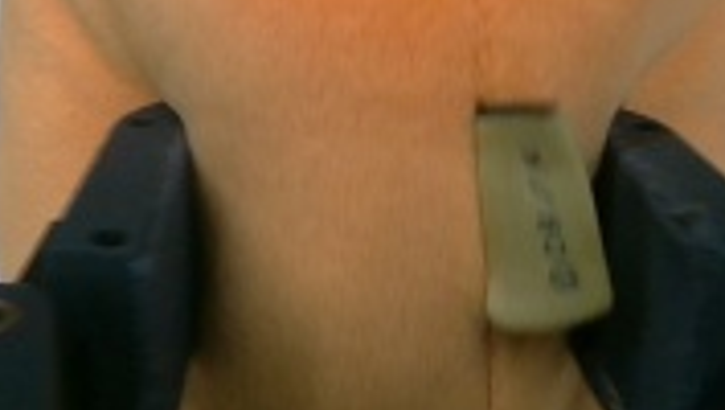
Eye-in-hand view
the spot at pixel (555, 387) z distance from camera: 9.3 cm
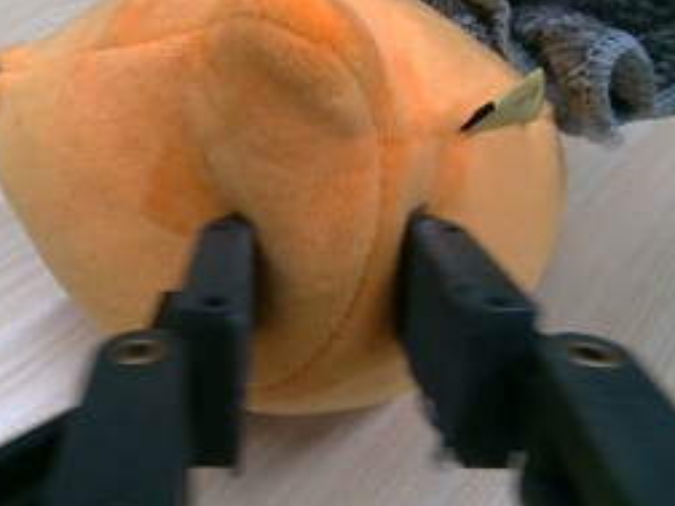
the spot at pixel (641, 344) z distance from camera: 20.8 cm
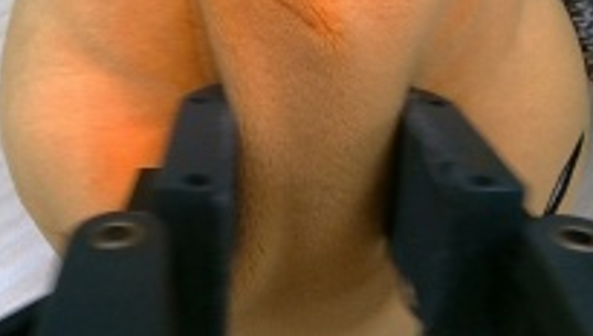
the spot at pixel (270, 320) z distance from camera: 10.3 cm
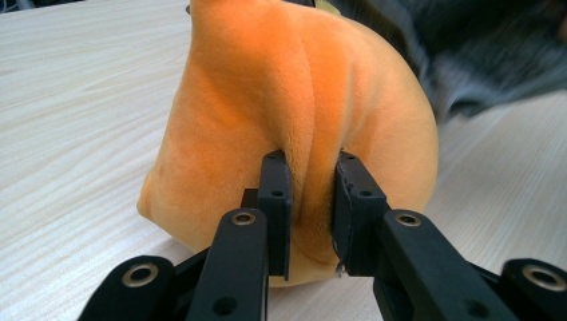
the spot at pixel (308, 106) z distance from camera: 9.3 cm
